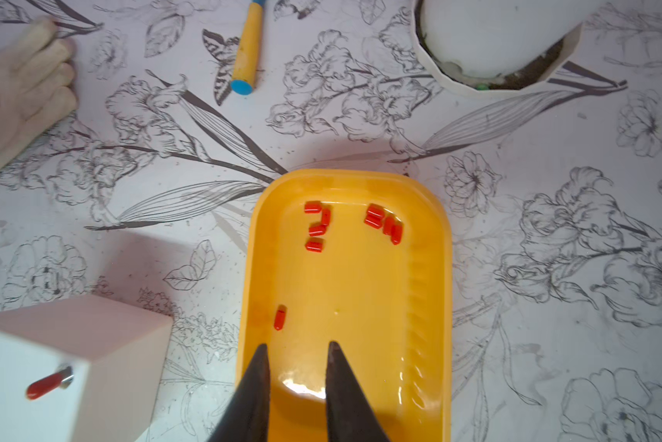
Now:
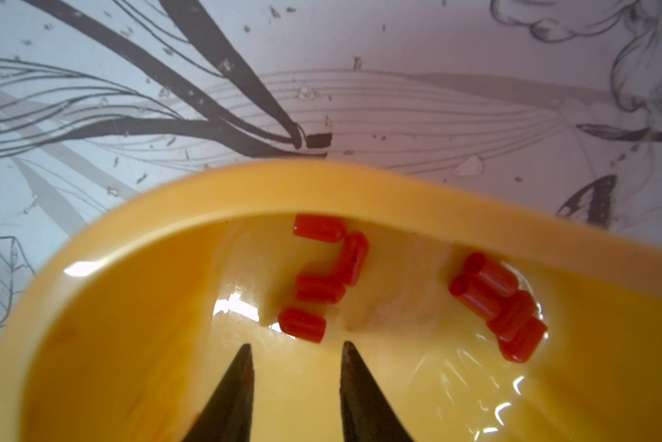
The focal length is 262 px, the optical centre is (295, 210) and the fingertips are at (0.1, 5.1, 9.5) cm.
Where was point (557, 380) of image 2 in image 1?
[413, 247]
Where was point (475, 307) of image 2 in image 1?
[374, 225]
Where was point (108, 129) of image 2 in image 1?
[242, 195]
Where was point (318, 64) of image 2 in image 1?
[303, 162]
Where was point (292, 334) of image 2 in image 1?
[311, 250]
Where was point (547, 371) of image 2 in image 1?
[409, 244]
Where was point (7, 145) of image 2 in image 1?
[209, 207]
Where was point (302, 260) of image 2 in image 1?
[309, 222]
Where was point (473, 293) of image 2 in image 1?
[370, 219]
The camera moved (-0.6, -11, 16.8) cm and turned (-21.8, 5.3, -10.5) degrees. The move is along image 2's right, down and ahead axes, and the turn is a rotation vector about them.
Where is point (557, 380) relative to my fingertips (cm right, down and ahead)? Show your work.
Same point in image 1: (413, 247)
Lens distortion: small
Corrected for the turn = (413, 247) rotated by (21.8, -5.3, 10.5) degrees = (386, 165)
Shift in y = 165 - 380 = -215 px
Pixels from centre = 165 - 210 = -45 px
Depth = (focal length · move down - pixels from centre · move ahead) / shift = (262 · (-11) - (-45) · 16.8) / (-215) = (-2882 - (-756)) / (-215) = -2126 / (-215) = 9.9 cm
Right of the camera ≈ 9.9 cm
Down from the camera ≈ 6.0 cm
Offset = (right, down, depth) - fingertips = (9.9, 6.0, 9.9) - (0.1, 5.1, 9.5) = (9.8, 0.9, 0.4) cm
If I closed now, would that point be between the fingertips? no
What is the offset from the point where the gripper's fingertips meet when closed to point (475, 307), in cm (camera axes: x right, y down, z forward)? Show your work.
Same point in image 1: (374, 225)
Lens distortion: small
Corrected for the turn = (374, 225) rotated by (21.8, -5.3, 10.5) degrees = (356, 136)
Shift in y = 136 - 307 = -171 px
Pixels from centre = 136 - 210 = -74 px
Depth = (focal length · move down - pixels from centre · move ahead) / shift = (262 · (-11) - (-74) · 16.8) / (-171) = (-2882 - (-1243.2)) / (-171) = -1638.8 / (-171) = 9.6 cm
Right of the camera ≈ 6.6 cm
Down from the camera ≈ 3.3 cm
Offset = (right, down, depth) - fingertips = (6.6, 3.3, 9.6) - (0.1, 5.1, 9.5) = (6.5, -1.8, 0.1) cm
If I closed now, would that point be between the fingertips? no
